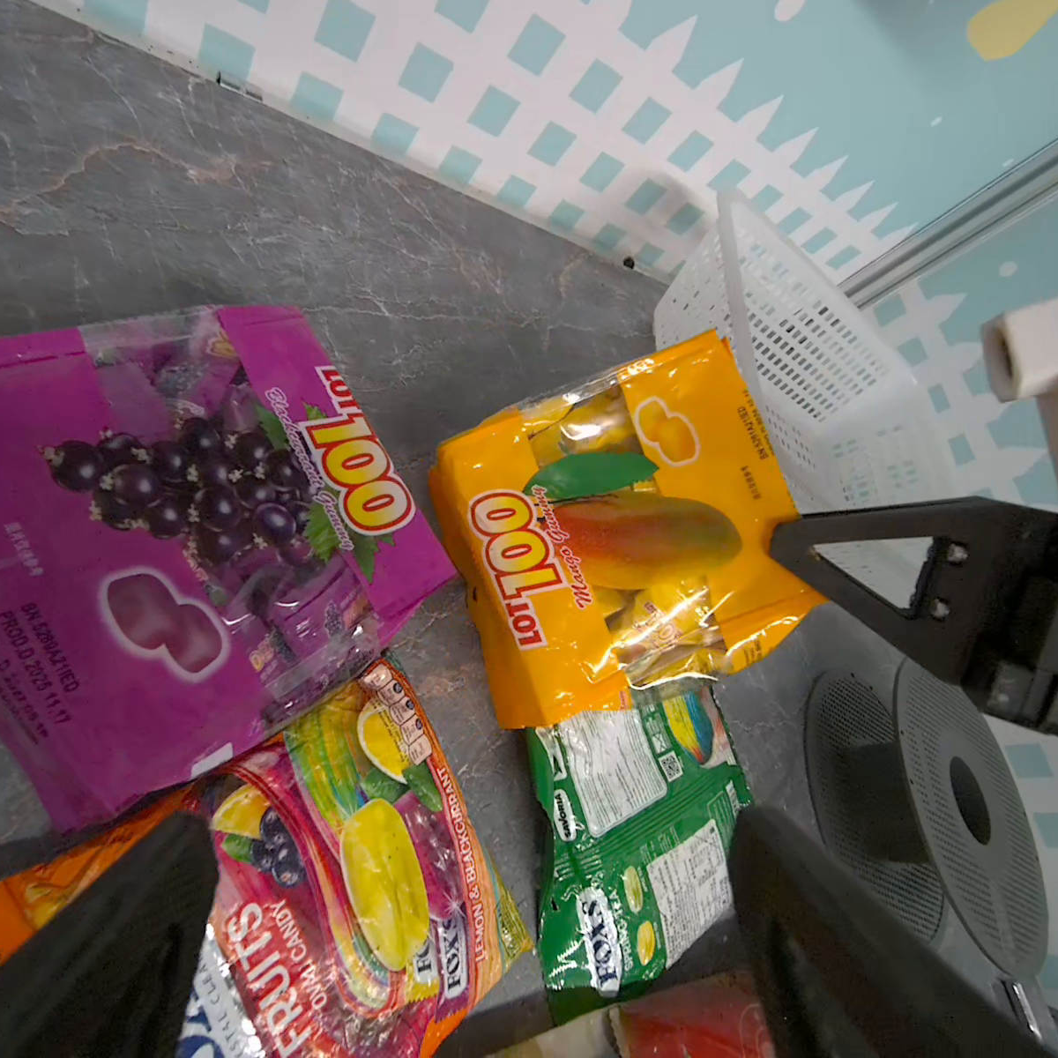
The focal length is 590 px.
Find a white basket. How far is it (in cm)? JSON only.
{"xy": [852, 416], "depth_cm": 65.7}
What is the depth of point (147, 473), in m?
0.193
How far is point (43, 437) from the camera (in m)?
0.174
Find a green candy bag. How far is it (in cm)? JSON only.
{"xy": [640, 784], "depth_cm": 31.2}
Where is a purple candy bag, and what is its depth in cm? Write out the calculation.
Pixel: (169, 548)
Endpoints: (53, 332), (269, 732)
Size in pixels = sqrt((269 - 53)^2 + (732 - 332)^2) = 455 px
Physical size ≈ 13.5 cm
Depth = focal length * physical size / size in pixels = 590 * 13.5 / 455 = 17.5 cm
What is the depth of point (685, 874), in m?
0.307
